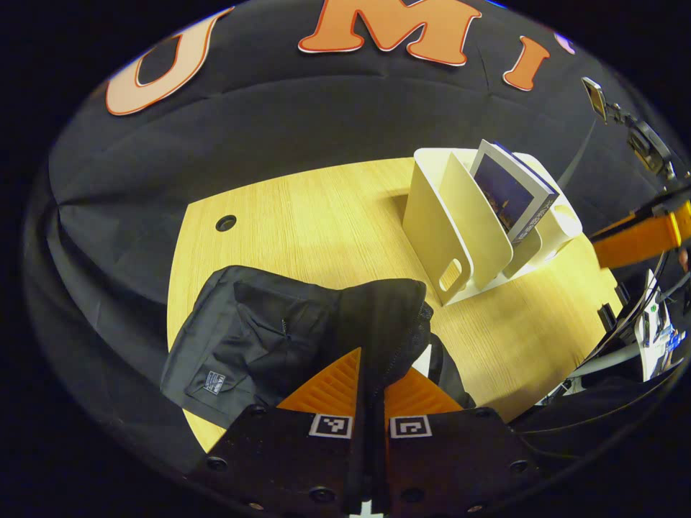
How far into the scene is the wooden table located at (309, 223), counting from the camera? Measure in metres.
Approximately 0.515 metres.
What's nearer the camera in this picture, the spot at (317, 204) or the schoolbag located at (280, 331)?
The schoolbag located at (280, 331).
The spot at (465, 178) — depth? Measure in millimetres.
Approximately 348 millimetres.
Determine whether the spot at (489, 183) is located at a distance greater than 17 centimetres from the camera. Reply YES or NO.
YES.
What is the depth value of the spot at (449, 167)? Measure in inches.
Approximately 14.9 inches.
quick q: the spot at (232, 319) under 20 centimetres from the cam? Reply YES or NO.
NO.
